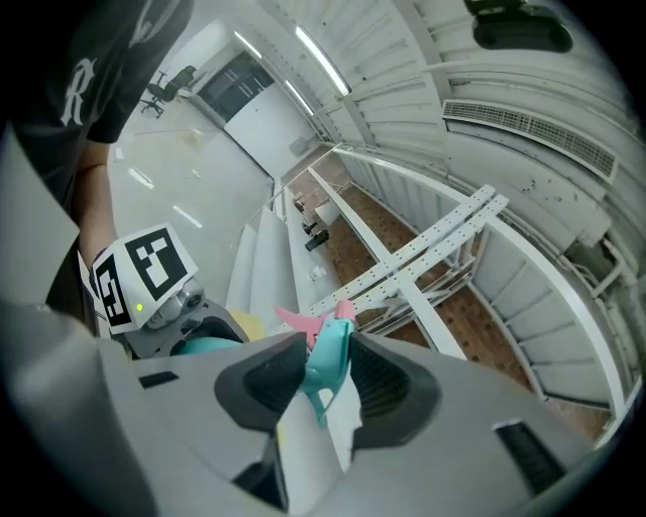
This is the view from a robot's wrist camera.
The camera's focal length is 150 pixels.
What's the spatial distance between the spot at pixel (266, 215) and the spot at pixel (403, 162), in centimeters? A straight line from the spot at pixel (266, 215) to the spot at pixel (403, 162) would be 211.1 cm long.
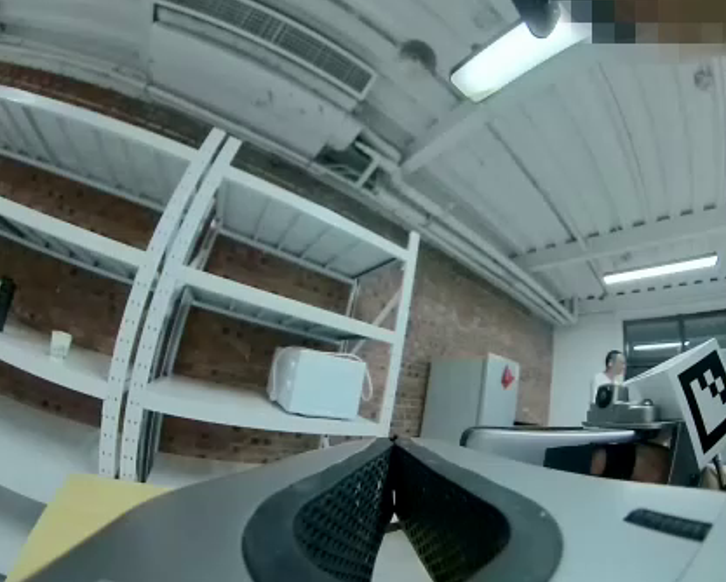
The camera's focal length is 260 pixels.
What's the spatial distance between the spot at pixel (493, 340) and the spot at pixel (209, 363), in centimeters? A straight line from the spot at pixel (493, 340) to the spot at pixel (209, 363) would be 270.2 cm long.
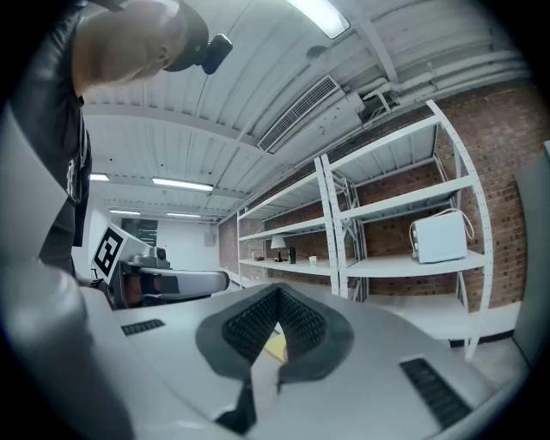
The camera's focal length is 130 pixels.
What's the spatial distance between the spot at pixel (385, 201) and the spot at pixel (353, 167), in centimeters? A straight line from the spot at pixel (385, 201) to the spot at pixel (353, 167) would be 51.9 cm long.
